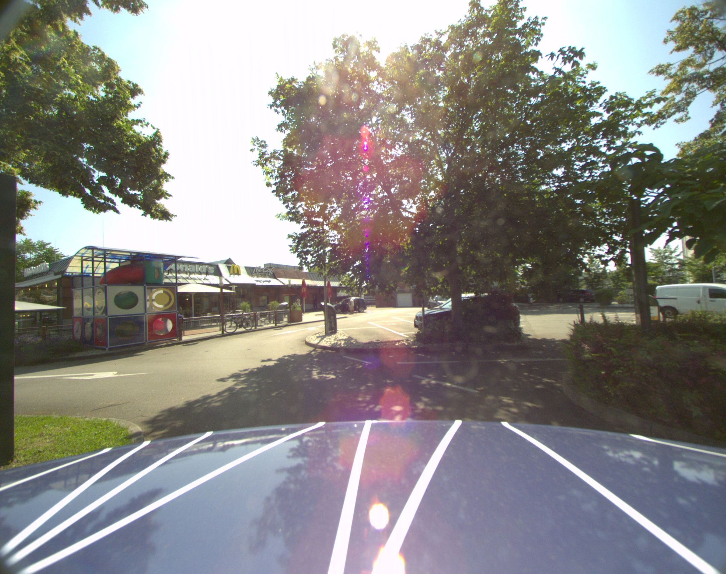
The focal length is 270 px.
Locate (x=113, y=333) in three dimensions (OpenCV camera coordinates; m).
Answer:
(-9.58, 1.79, 10.46)

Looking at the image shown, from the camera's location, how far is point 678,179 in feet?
11.0

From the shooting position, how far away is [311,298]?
119 ft

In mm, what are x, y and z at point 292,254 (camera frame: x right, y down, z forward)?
(-2543, -1169, 9753)

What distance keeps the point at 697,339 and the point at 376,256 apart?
24.8ft

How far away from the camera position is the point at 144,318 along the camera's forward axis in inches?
444

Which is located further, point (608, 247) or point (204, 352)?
point (204, 352)

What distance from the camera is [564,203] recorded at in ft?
17.2

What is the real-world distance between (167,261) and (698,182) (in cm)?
1572

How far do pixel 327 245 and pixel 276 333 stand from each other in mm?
6923

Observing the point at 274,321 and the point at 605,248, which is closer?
the point at 605,248

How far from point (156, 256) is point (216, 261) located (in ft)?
56.1

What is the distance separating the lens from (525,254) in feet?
21.1

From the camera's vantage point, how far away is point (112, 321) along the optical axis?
34.3ft

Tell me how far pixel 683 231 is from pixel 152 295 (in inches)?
689

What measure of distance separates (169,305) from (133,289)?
69.8 inches

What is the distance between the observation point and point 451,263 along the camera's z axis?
829 cm

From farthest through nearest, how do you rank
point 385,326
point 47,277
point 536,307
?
point 536,307
point 47,277
point 385,326

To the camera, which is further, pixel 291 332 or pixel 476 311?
pixel 291 332

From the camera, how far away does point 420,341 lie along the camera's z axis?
9.26m

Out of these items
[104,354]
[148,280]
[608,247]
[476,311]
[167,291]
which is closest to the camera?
[608,247]

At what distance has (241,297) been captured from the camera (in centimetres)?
2718

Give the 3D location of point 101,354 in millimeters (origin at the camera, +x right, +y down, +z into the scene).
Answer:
(-9924, 2575, 10343)
